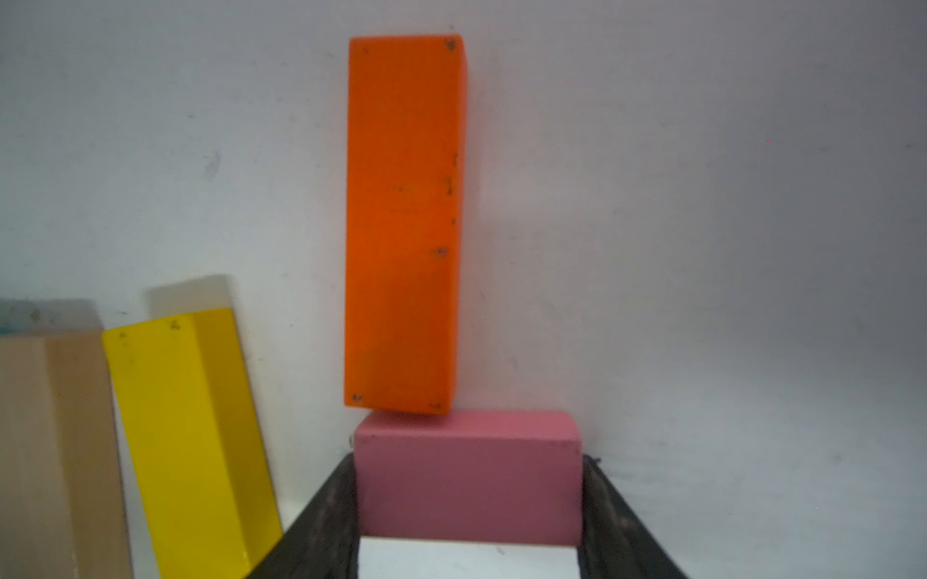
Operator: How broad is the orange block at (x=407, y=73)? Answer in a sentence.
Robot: The physical width of the orange block at (x=407, y=73) comes out to 0.028 meters.
